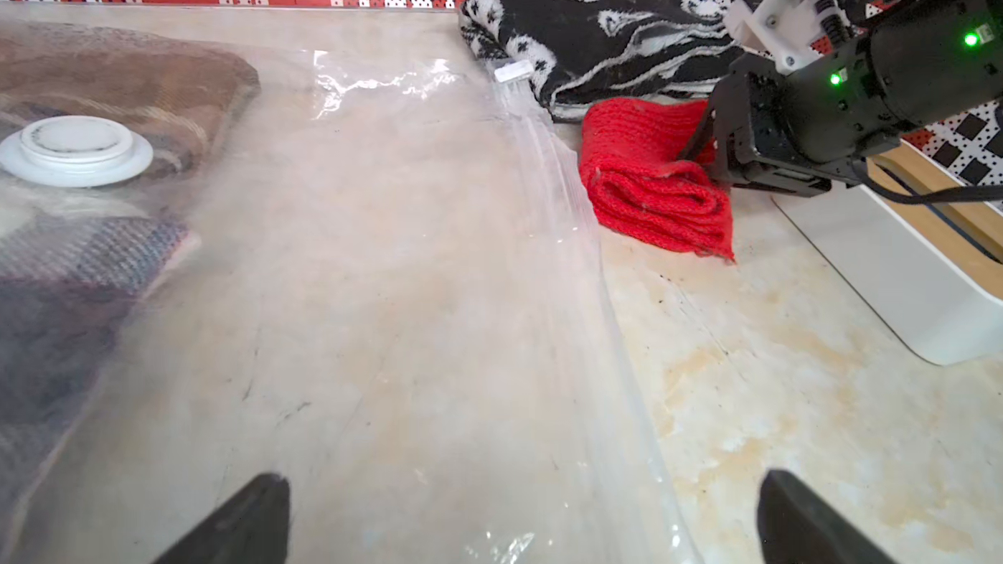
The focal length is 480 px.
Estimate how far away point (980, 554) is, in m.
0.24
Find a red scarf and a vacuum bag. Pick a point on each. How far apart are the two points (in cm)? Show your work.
Red scarf: at (650, 186), depth ~ 33.9 cm
Vacuum bag: at (419, 320), depth ~ 26.6 cm
Gap across the image ~ 16.5 cm
Depth gap = 33.9 - 26.6 = 7.3 cm
Distance = sqrt(gap across the image**2 + depth gap**2) = sqrt(16.5**2 + 7.3**2) = 18.0 cm
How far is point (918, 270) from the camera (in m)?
0.33
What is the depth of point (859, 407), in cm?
28.9
